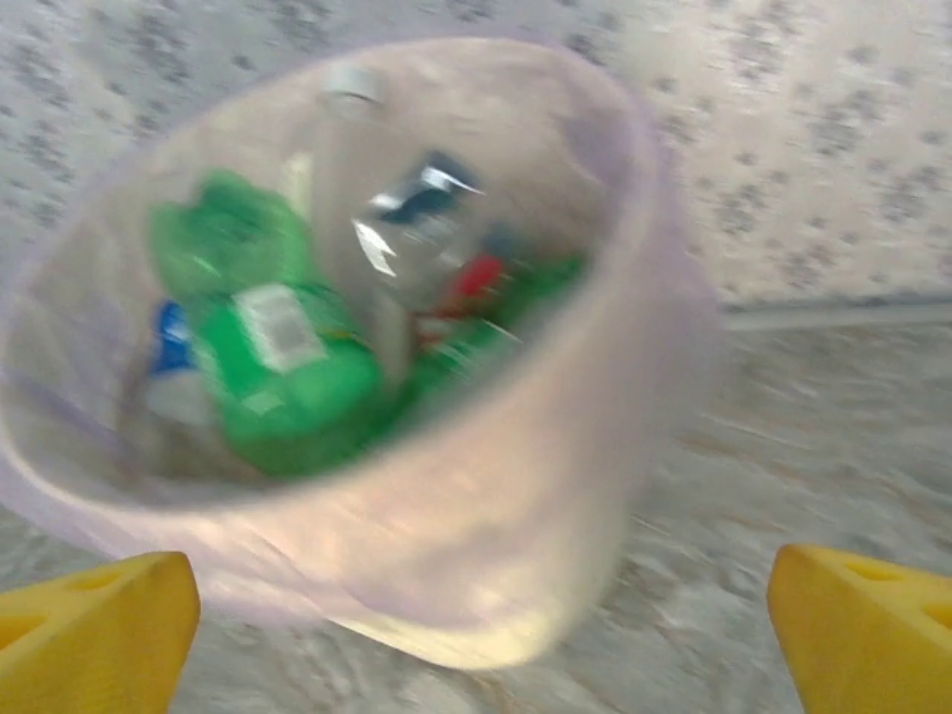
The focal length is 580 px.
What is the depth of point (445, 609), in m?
0.197
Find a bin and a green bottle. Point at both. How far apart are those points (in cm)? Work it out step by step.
Bin: at (461, 546), depth ≈ 16.5 cm
Green bottle: at (292, 378), depth ≈ 19.3 cm
Offset across the image ≈ 7.4 cm
Depth offset = 19.3 - 16.5 = 2.8 cm
Straight-line distance = √(offset across the image² + depth offset²) = √(7.4² + 2.8²) = 7.9 cm
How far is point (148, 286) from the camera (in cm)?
29.0
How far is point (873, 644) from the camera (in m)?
0.070
